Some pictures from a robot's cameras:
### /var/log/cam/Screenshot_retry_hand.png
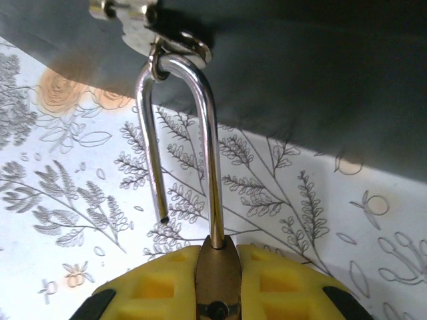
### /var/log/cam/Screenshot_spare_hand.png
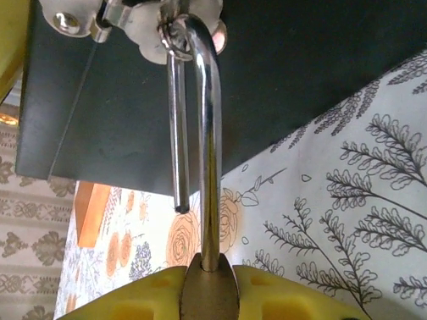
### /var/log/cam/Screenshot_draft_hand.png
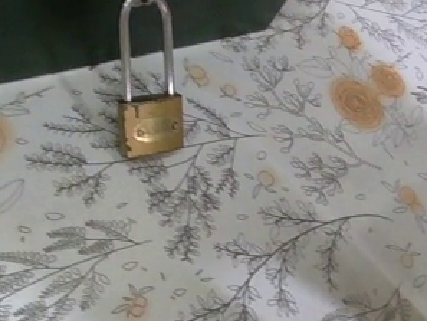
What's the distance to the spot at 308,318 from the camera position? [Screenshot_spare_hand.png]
7.0cm
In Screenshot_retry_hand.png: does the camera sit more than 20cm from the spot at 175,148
nope
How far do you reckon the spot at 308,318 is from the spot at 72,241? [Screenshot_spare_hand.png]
54.2cm
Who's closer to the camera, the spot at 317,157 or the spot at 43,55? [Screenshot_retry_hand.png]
the spot at 317,157
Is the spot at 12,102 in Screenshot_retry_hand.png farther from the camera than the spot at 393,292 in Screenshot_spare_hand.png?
yep
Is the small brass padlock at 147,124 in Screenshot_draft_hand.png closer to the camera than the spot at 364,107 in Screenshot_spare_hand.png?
nope
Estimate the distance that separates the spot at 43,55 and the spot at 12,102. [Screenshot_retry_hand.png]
5.6cm
